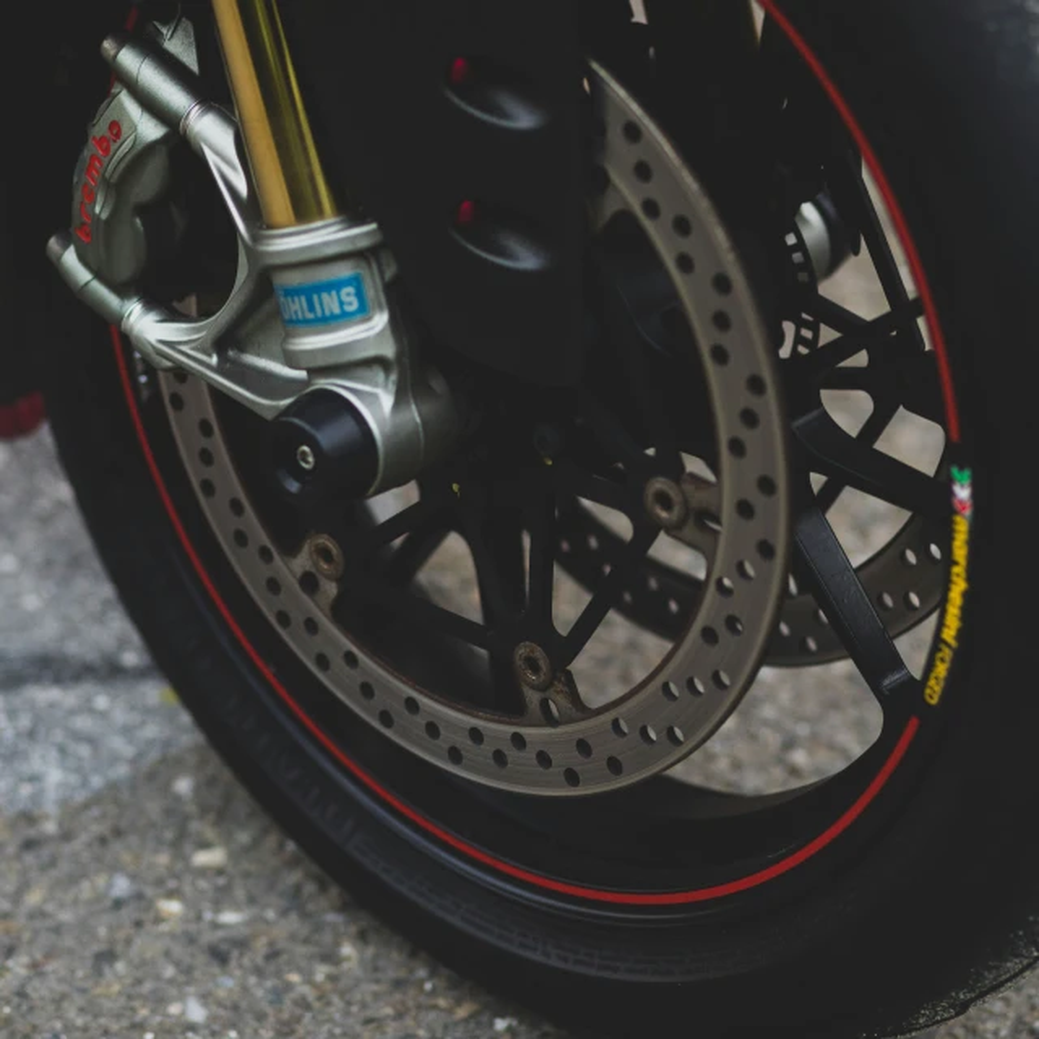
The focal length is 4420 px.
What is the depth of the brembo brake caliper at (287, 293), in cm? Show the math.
Edges: (118, 36), (330, 494)
Real size ≈ 25.4 cm
Apparent size = √((330 − 118)² + (494 − 36)²) = 505 px
Depth = focal length × real size ÷ apparent size = 4420 × 25.4 ÷ 505 = 222.3 cm
